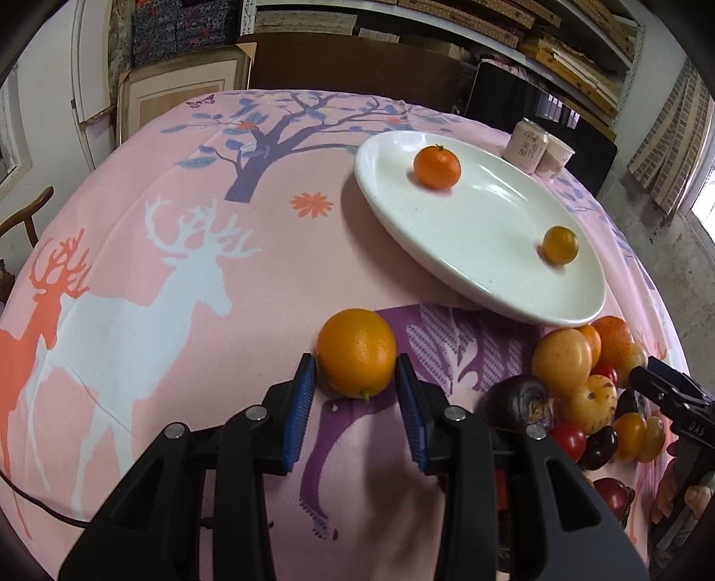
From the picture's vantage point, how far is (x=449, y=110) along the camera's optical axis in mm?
918

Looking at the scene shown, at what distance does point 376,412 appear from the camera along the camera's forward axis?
12.3 centimetres

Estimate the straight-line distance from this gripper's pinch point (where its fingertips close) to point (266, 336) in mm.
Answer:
47

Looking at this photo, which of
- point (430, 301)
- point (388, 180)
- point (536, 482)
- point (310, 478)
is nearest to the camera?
point (536, 482)

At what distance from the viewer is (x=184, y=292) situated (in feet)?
0.458

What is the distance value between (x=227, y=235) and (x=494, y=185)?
287 millimetres

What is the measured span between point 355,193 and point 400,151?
0.080 m

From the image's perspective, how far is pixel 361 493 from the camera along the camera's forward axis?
3.87 inches

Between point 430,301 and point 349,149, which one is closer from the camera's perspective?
point 430,301

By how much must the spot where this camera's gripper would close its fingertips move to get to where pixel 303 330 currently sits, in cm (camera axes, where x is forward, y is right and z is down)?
(1.2, -2.6, -1.6)

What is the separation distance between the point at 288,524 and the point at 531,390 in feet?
0.445

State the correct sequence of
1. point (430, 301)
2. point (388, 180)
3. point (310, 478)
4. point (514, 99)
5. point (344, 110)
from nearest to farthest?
point (310, 478)
point (430, 301)
point (388, 180)
point (344, 110)
point (514, 99)

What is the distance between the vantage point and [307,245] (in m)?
0.179

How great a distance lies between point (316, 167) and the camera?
0.781 feet

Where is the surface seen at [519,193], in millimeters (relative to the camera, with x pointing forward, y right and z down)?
(270, 199, -122)

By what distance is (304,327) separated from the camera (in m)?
0.144

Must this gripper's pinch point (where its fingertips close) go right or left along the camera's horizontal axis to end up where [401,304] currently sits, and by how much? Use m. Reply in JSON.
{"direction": "right", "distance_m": 0.029}

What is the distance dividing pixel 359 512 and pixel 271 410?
0.217ft

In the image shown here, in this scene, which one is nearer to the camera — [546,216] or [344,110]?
[546,216]

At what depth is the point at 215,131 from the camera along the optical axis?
0.275 metres

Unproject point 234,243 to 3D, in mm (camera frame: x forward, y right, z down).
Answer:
(170, -79, -34)

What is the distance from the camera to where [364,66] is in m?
0.781

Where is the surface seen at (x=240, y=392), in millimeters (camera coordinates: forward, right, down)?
(116, -53, 46)

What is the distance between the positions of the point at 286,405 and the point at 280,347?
0.056 meters

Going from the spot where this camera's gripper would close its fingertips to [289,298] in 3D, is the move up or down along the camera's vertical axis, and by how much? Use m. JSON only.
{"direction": "up", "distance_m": 0.033}

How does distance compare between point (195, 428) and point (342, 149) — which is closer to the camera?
point (195, 428)

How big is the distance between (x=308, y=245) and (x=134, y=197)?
0.555 ft
